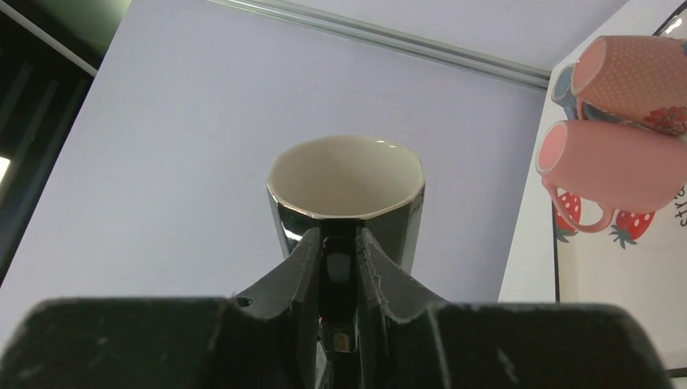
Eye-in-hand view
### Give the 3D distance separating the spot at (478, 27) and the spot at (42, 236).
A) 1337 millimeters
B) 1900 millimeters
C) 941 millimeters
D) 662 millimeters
C)

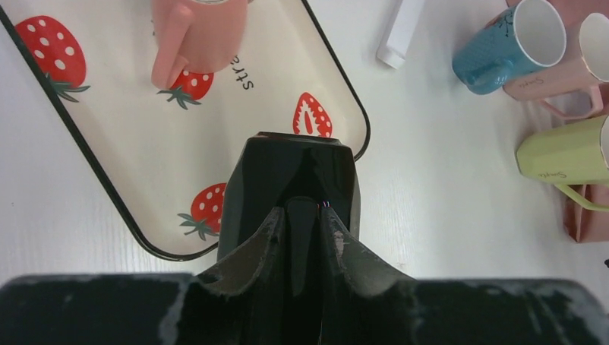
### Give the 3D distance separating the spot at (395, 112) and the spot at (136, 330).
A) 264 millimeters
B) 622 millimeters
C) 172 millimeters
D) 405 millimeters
D)

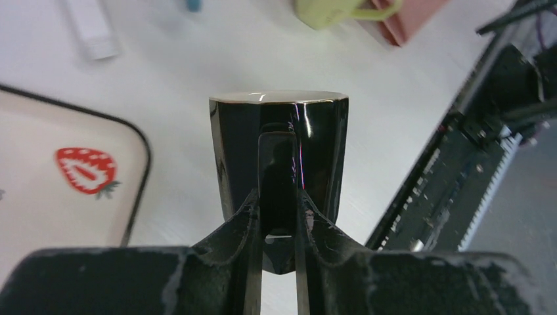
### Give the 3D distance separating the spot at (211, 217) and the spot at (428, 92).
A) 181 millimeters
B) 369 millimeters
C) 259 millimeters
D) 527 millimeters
B)

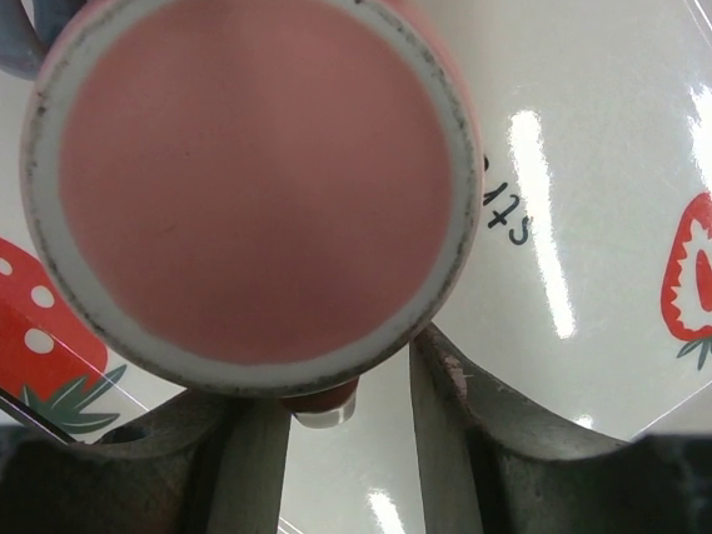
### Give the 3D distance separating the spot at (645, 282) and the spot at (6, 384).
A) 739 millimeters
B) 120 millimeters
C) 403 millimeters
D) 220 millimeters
D)

